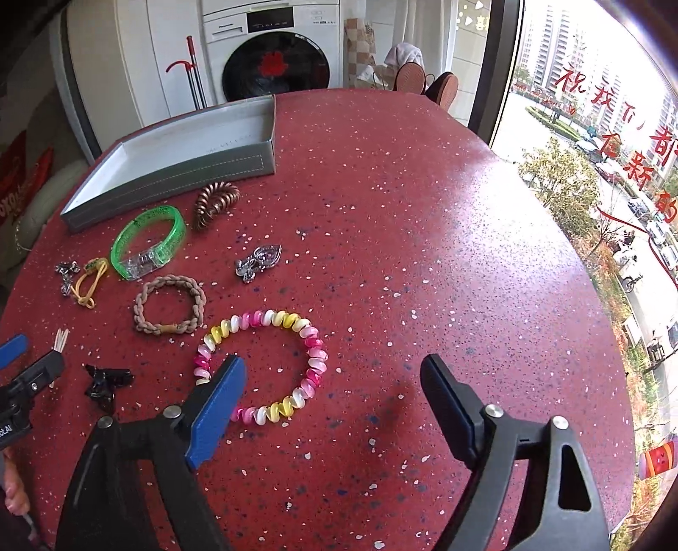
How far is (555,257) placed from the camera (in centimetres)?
17.6

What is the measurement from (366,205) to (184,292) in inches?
6.07

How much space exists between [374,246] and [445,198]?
0.099 metres

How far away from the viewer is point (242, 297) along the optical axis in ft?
0.513

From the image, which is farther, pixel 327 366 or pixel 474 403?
pixel 327 366

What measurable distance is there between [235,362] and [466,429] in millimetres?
93

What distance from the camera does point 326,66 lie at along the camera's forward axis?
0.871m

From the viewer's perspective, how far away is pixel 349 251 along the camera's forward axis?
17.6cm

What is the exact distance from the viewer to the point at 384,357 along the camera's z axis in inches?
5.31

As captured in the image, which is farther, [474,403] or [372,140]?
[372,140]

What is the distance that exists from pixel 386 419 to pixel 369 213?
0.149 m

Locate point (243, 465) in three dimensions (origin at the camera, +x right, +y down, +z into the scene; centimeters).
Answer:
(-4.3, 8.7, 10.2)

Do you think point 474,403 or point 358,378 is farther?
point 358,378

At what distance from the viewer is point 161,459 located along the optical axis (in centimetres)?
4.8

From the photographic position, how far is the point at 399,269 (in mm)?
168

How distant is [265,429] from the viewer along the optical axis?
0.113 meters

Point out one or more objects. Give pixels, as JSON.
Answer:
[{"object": "spiral tie", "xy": [263, 365]}]

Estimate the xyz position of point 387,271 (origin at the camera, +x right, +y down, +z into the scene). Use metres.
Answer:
(0.036, -0.011, 0.167)
